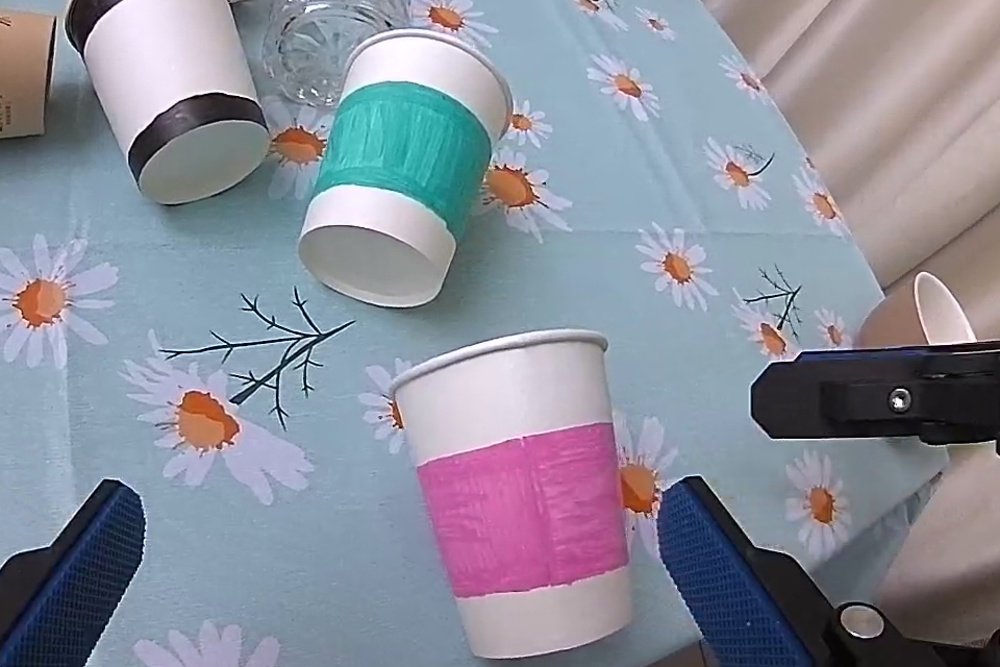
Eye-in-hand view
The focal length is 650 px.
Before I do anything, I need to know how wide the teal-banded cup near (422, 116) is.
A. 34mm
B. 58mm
B

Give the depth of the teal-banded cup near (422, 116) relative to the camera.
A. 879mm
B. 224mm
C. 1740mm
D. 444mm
B

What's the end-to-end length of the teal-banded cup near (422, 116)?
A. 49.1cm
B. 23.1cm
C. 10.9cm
C

